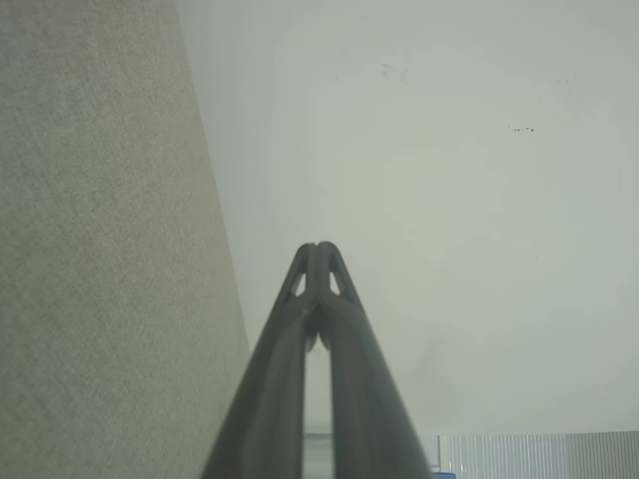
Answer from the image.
viewer distance to the spot at column 16, row 338 - 139 mm
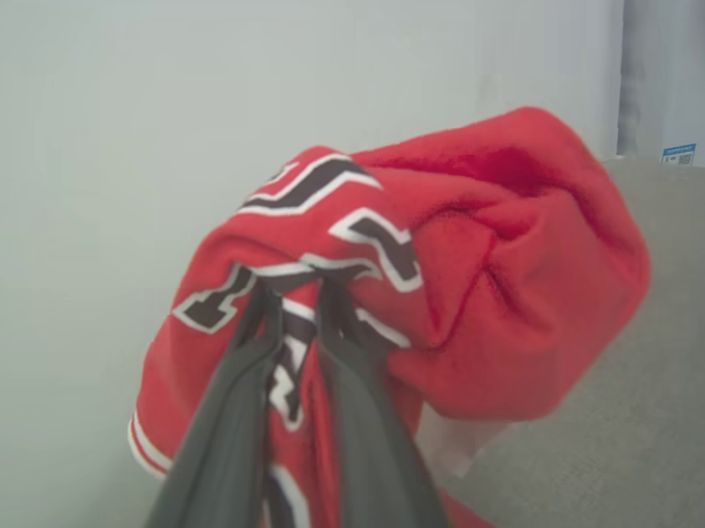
viewer distance to the spot at column 45, row 143 - 348 mm
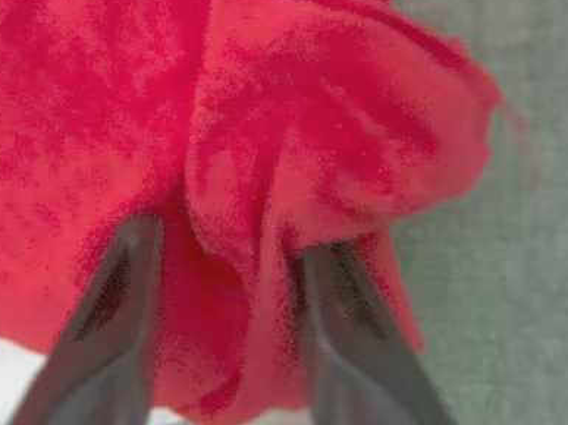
viewer distance to the spot at column 11, row 126 - 110 mm
